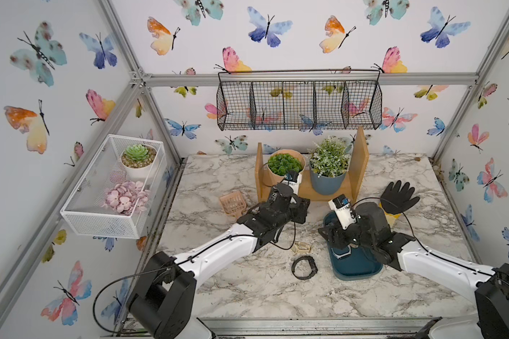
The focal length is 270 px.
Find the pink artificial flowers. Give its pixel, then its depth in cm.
(127, 197), 63.5 cm
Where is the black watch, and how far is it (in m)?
(314, 271), 0.868 m
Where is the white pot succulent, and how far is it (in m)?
(136, 160), 0.726 m
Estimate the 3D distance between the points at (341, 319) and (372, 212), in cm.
38.4
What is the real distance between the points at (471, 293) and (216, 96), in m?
0.853
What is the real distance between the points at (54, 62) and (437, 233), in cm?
124.9
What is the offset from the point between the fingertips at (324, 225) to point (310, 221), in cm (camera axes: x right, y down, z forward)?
-3.4, 0.6, 16.2
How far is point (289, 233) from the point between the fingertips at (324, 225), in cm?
18.2
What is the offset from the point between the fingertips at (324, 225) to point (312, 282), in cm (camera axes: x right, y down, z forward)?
-3.4, 18.7, 2.3
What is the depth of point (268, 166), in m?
0.939
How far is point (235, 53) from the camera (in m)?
0.910
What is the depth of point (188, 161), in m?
1.224
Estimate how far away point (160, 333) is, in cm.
43.2
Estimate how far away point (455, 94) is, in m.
1.022
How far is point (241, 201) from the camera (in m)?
1.071
